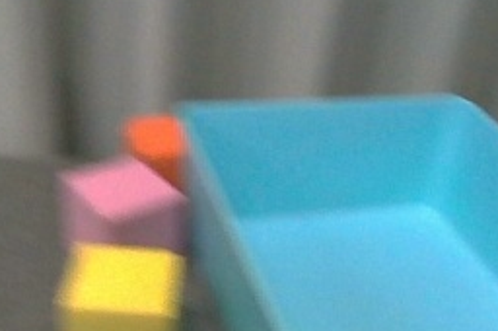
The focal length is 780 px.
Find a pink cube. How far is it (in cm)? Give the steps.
Location: (111, 201)
Edges: (60, 203), (187, 205)
Size in the image = sqrt((187 - 60)^2 + (205 - 203)^2) = 127 px
Physical size: about 8.7 cm
Depth = focal length * physical size / size in the image = 780 * 8.7 / 127 = 53.4 cm
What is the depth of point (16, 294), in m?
0.517
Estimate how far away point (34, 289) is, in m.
0.525
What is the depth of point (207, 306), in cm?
52.6
